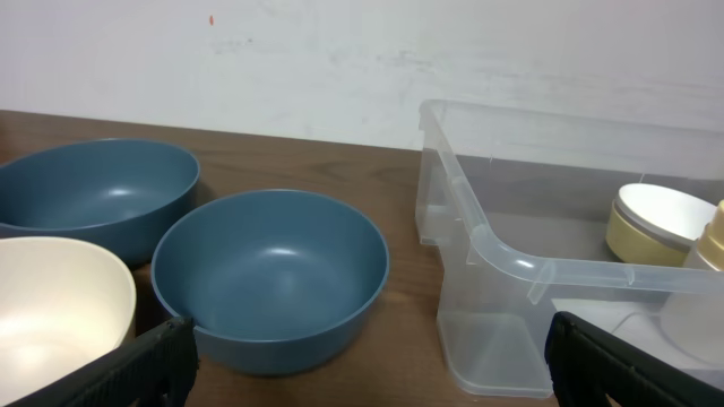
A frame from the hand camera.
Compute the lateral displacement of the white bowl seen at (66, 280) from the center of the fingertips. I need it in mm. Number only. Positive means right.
-210
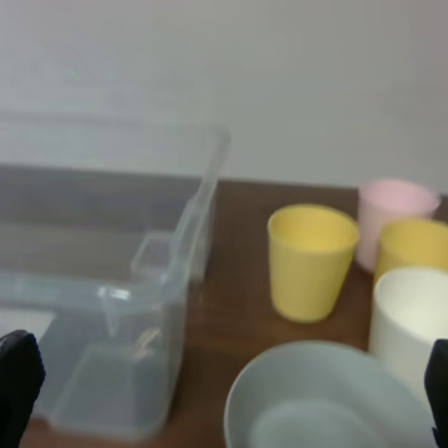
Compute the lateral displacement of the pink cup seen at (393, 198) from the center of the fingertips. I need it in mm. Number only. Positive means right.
174
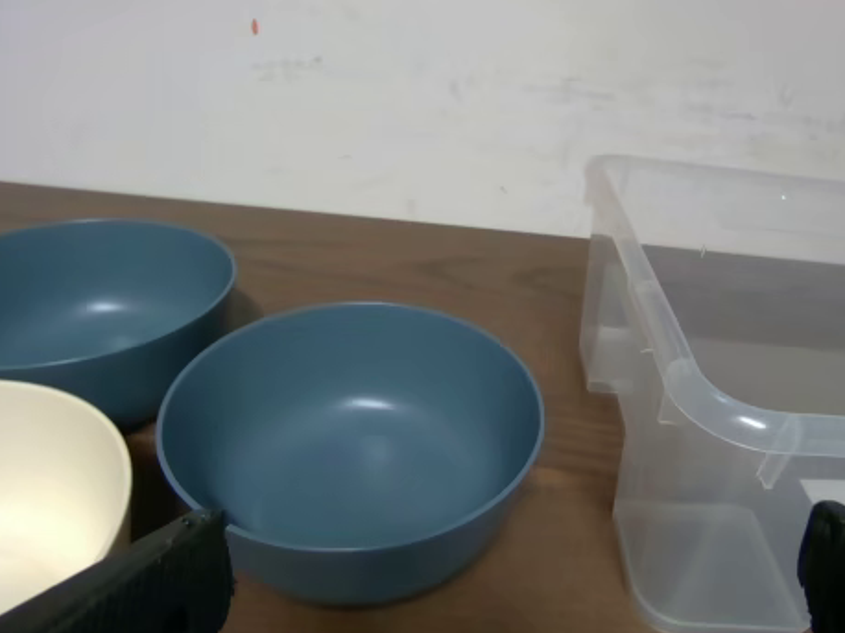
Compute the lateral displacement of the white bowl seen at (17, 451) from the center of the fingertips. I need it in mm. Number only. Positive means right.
-210
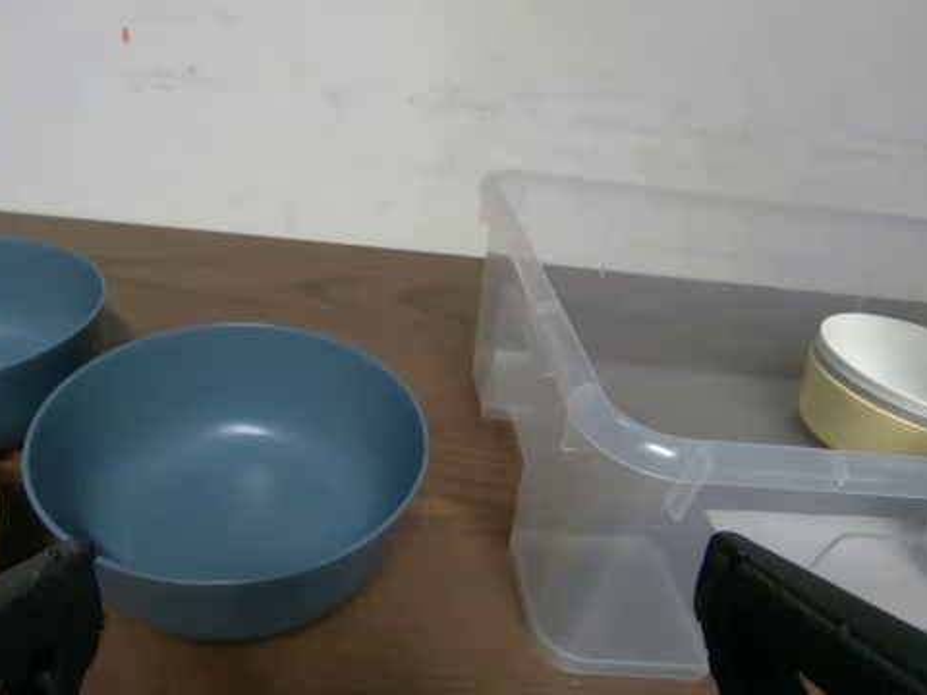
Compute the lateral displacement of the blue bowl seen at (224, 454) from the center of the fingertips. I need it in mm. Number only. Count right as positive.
-89
